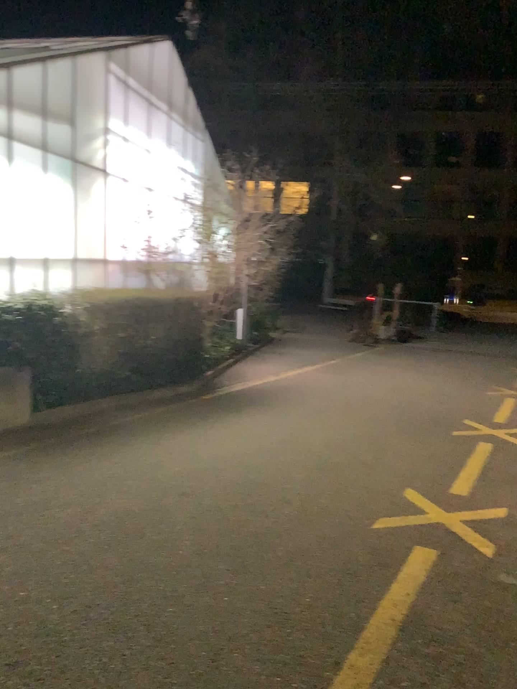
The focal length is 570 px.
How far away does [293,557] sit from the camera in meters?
3.57

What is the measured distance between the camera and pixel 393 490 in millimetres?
4664

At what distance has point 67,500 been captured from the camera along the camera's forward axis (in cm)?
428

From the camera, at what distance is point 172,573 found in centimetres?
333

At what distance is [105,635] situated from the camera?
273 cm

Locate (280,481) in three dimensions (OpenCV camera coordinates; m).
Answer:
(0.19, 1.23, 4.84)

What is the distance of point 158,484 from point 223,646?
2123 millimetres

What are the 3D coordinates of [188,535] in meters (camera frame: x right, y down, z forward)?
(-0.46, 1.33, 3.83)

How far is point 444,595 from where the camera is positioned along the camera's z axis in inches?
126

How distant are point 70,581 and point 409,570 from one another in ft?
6.48

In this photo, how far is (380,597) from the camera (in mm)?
3145

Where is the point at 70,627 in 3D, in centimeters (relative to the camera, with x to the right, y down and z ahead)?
(-91, 141, 278)

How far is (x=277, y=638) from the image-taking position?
109 inches

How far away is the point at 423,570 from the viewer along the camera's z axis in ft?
11.3
